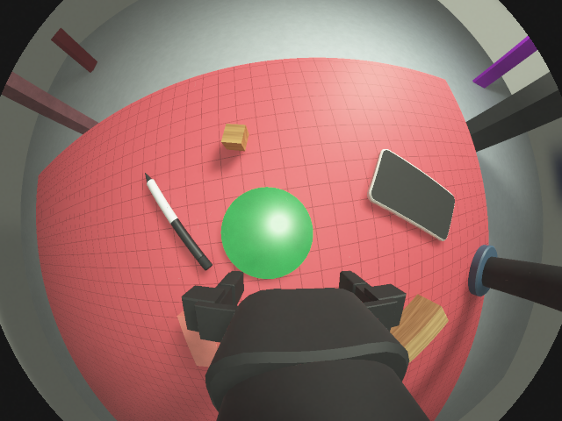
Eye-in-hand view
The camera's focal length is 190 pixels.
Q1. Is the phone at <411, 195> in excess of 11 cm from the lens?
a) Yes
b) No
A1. a

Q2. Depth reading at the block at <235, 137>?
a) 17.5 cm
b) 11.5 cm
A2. a

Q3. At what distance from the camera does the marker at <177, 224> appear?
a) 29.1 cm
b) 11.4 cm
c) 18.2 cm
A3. c

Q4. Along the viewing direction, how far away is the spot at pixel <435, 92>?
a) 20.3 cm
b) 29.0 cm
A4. a

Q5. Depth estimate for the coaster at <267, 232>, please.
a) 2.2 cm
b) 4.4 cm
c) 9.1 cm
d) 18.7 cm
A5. d

